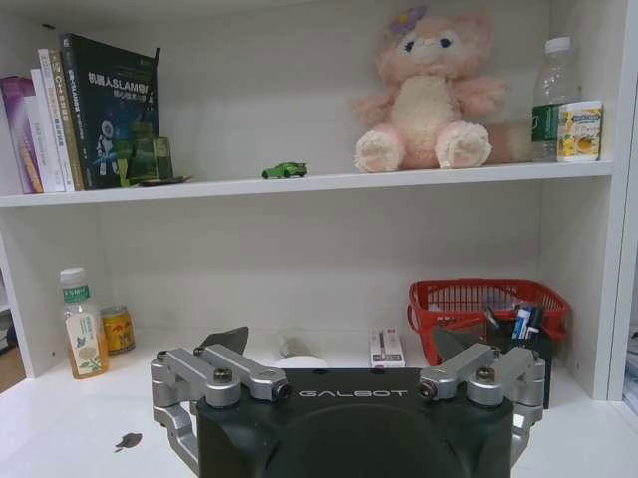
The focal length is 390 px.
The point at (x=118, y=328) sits 0.798 metres from the camera.
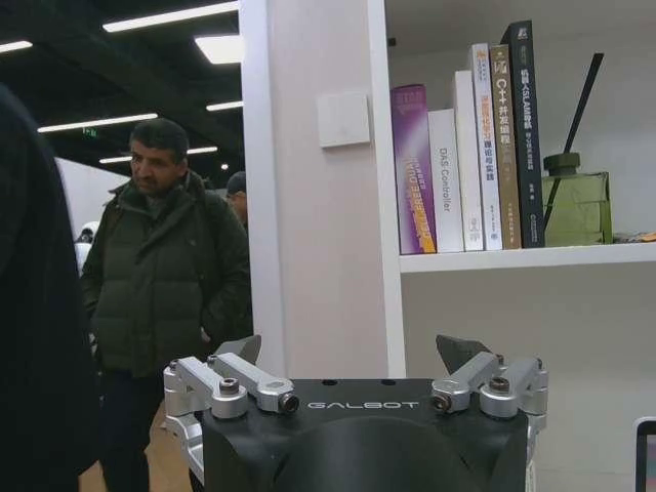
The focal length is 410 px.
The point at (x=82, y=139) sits 6.154 metres from the camera.
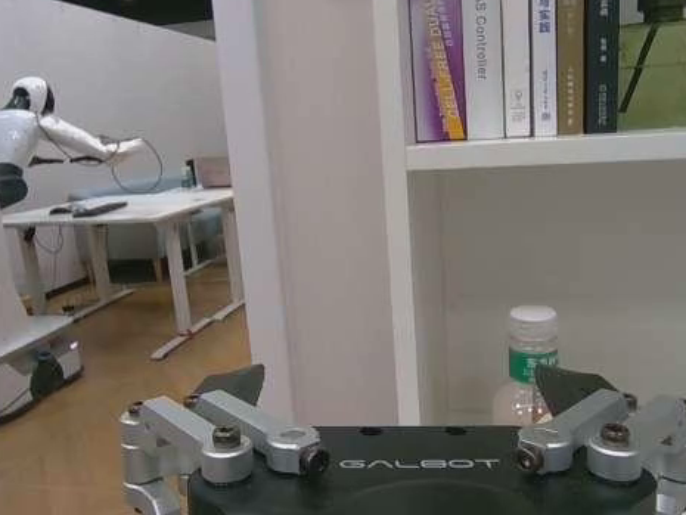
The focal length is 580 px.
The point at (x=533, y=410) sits 0.466 metres from the camera.
